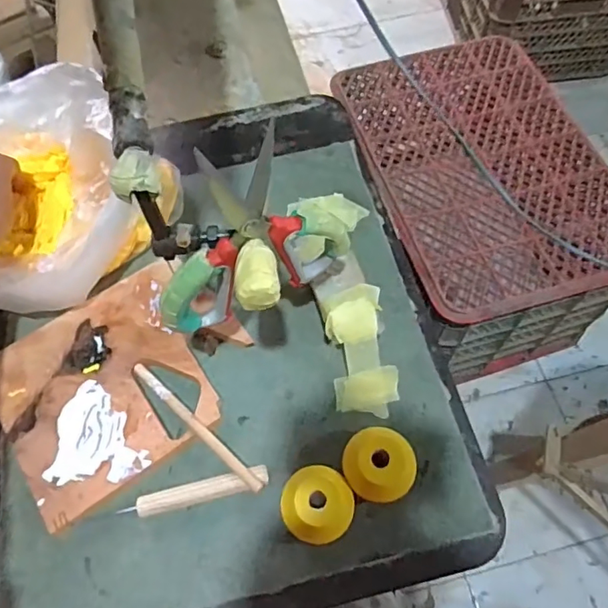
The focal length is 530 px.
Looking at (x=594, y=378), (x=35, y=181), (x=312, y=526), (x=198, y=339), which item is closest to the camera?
(x=312, y=526)

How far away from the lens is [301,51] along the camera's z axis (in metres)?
1.579

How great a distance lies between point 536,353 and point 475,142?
441 mm

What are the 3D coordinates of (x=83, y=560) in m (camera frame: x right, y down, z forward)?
(-0.151, 0.176, 0.359)

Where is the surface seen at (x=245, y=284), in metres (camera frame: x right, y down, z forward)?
(-0.030, -0.010, 0.267)

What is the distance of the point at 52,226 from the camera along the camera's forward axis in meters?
0.477

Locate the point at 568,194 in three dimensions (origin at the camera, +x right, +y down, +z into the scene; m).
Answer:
(0.466, -0.194, 0.928)

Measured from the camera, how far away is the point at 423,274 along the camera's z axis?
84.0 centimetres

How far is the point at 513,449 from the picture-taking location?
40.26 inches

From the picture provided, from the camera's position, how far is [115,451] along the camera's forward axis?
0.376m

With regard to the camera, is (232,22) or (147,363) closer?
(147,363)

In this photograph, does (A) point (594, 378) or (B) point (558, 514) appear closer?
(B) point (558, 514)

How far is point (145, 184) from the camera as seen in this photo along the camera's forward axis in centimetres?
25.6

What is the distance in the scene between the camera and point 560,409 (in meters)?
1.076

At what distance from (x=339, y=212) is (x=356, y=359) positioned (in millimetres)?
156

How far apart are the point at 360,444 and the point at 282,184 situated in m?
0.265

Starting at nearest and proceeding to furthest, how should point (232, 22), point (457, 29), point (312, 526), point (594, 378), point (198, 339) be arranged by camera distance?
point (312, 526), point (198, 339), point (232, 22), point (594, 378), point (457, 29)

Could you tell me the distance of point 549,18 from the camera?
4.363ft

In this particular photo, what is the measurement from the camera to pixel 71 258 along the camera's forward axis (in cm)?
39.0

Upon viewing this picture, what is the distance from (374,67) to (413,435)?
0.912 metres

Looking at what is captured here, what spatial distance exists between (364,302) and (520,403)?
0.806 meters

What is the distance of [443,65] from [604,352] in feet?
2.242
